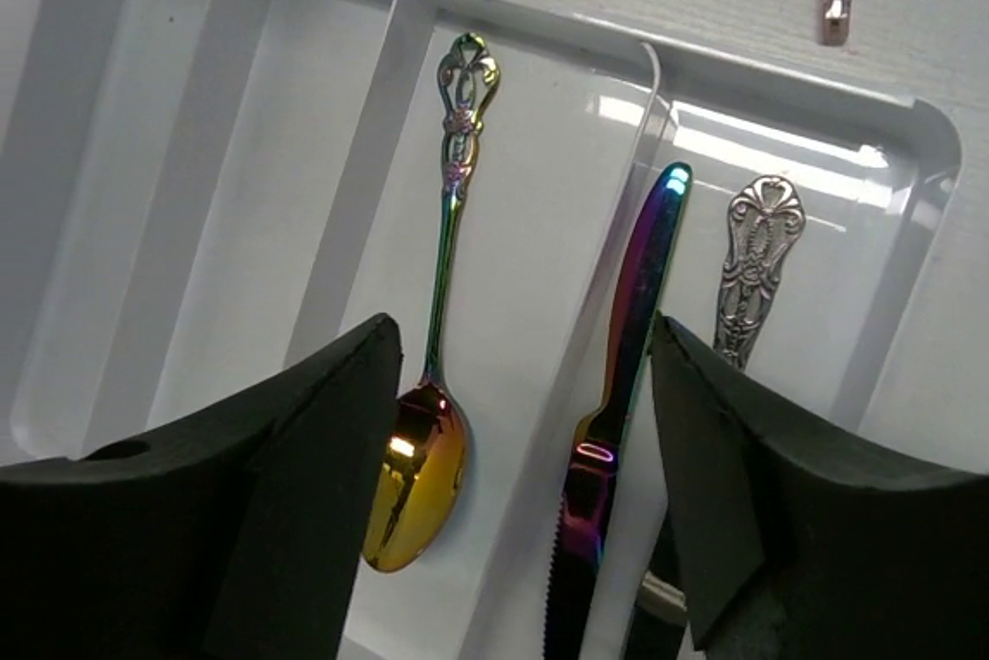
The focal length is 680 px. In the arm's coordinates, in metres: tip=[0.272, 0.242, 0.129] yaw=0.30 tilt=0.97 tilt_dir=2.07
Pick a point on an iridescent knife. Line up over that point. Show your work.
Iridescent knife: pixel (596, 450)
Going straight down, the gripper lands at: (613, 316)
Error right in the image ≈ -0.007 m
Error up in the image ≈ -0.050 m
Image right, in the arm's axes = (cos(yaw), sin(yaw)) = (cos(0.30), sin(0.30)) = (0.955, 0.296)
Image up, in the arm's axes = (-sin(yaw), cos(yaw)) = (-0.296, 0.955)
Move = error right · image right + error up · image up = -0.007 · (0.955, 0.296) + (-0.050) · (-0.296, 0.955) = (0.008, -0.050) m
New position = tip + move = (0.272, 0.242) + (0.008, -0.050) = (0.280, 0.192) m
Distance to move = √(0.008² + (-0.050)²) = 0.051 m
Lined up before moving (within 0.02 m)? 0.051 ≥ 0.02, so no
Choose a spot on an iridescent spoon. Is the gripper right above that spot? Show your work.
Iridescent spoon: pixel (423, 458)
Going straight down, the gripper lands at: (613, 316)
Error right in the image ≈ -0.065 m
Error up in the image ≈ -0.051 m
Image right, in the arm's axes = (cos(yaw), sin(yaw)) = (cos(0.30), sin(0.30)) = (0.955, 0.296)
Image up, in the arm's axes = (-sin(yaw), cos(yaw)) = (-0.296, 0.955)
Move = error right · image right + error up · image up = -0.065 · (0.955, 0.296) + (-0.051) · (-0.296, 0.955) = (-0.047, -0.068) m
New position = tip + move = (0.272, 0.242) + (-0.047, -0.068) = (0.225, 0.174) m
Distance to move = √((-0.047)² + (-0.068)²) = 0.083 m
Lined up (within 0.02 m)? 0.083 ≥ 0.02, so no
